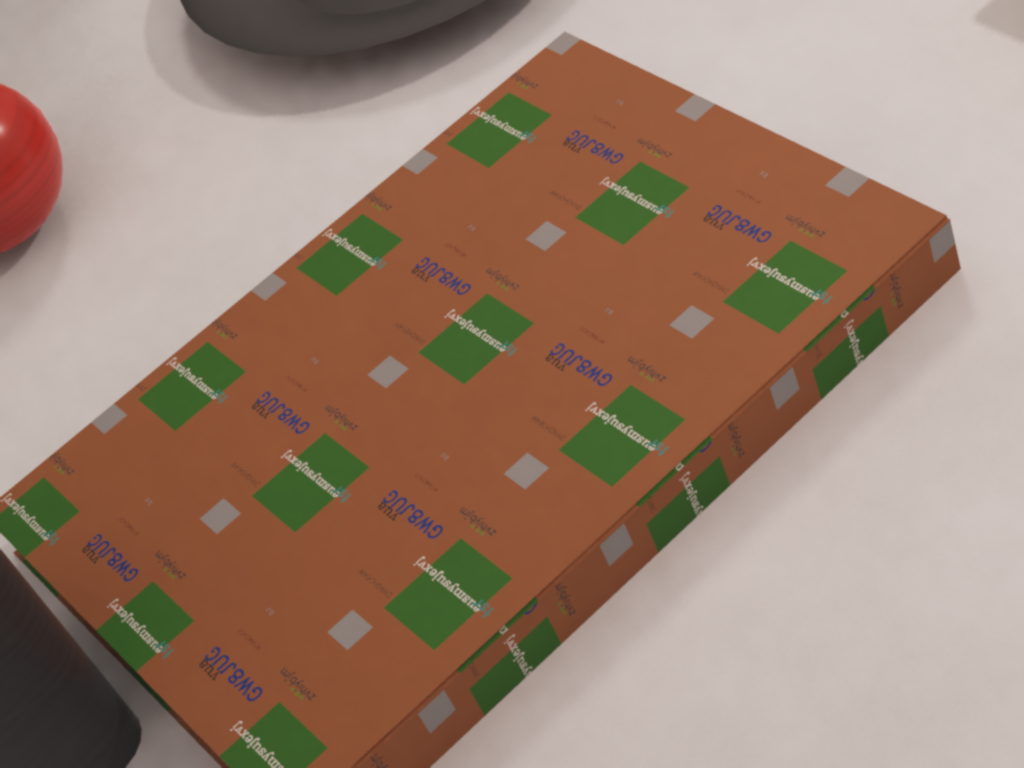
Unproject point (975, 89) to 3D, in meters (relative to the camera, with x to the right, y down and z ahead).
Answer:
(0.138, -0.087, 0.609)

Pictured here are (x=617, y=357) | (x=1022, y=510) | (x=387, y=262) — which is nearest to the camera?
(x=1022, y=510)

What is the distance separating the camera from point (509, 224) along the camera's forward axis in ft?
1.977

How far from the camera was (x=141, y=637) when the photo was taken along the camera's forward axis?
0.540 metres

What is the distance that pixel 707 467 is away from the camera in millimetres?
529

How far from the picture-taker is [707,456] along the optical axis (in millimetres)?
527

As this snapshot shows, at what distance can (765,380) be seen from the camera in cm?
53.1

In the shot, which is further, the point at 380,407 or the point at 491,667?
the point at 380,407

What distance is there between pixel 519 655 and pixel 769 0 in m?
0.260

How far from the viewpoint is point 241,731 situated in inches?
20.02

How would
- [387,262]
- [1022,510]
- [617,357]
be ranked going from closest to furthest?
[1022,510] → [617,357] → [387,262]

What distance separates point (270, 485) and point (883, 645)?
0.570 ft

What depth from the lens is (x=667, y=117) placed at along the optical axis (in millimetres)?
612

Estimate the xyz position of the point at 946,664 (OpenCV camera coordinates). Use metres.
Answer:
(0.102, 0.066, 0.483)

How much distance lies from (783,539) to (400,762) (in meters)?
0.112

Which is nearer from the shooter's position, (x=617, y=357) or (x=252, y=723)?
(x=252, y=723)

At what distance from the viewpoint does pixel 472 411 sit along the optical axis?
557mm

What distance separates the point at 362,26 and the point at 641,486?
254mm

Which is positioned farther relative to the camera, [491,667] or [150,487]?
[150,487]

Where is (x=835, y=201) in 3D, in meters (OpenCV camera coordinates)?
(0.089, -0.050, 0.567)

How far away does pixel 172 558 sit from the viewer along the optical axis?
0.555m

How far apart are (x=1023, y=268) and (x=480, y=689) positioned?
0.188 metres

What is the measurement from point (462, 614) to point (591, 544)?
37mm
